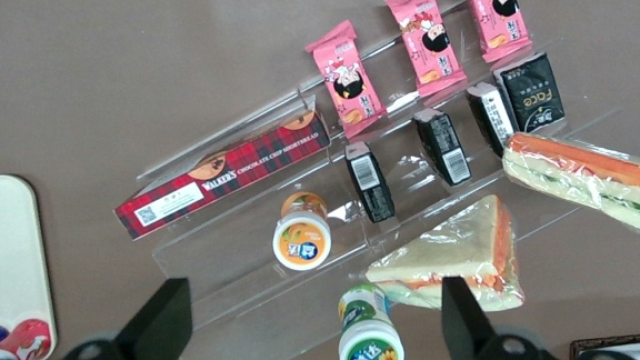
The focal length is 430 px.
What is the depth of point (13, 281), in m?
0.568
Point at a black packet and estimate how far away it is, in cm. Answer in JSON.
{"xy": [531, 92], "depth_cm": 44.2}
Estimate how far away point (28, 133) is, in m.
0.540
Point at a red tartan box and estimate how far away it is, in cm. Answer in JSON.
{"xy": [226, 173], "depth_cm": 44.9}
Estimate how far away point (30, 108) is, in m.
0.535
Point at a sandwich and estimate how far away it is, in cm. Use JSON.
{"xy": [597, 181], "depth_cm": 36.1}
